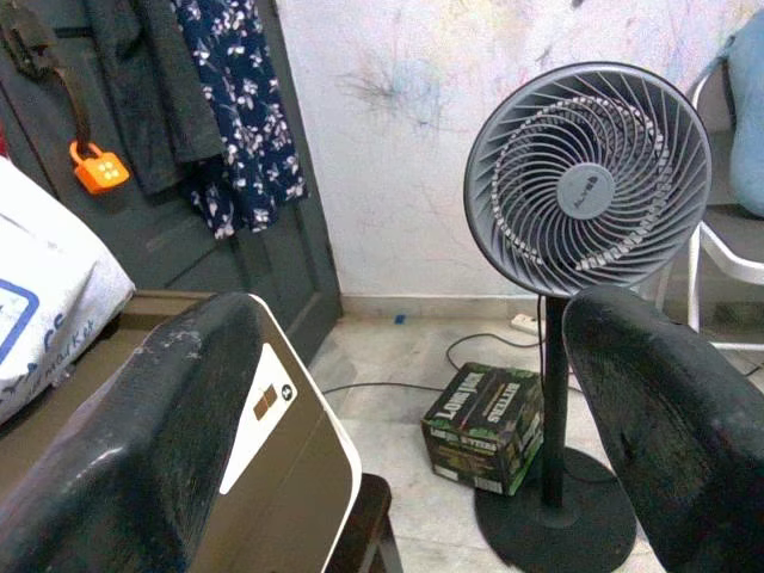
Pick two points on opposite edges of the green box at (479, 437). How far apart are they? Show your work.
Actual size: about 24.3 cm
Opposite edges: (467, 483), (499, 368)
Size in the image = sqrt((499 - 467)^2 + (483 - 368)^2) = 119 px
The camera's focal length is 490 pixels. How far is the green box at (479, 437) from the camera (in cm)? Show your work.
Distance from the camera = focal length * actual size / size in the image = 490 * 24.3 / 119 = 100.1 cm
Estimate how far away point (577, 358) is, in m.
0.098
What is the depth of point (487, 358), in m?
1.278
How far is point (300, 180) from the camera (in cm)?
115.8
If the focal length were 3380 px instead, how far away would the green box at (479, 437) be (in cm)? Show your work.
Distance from the camera = focal length * actual size / size in the image = 3380 * 24.3 / 119 = 690.2 cm
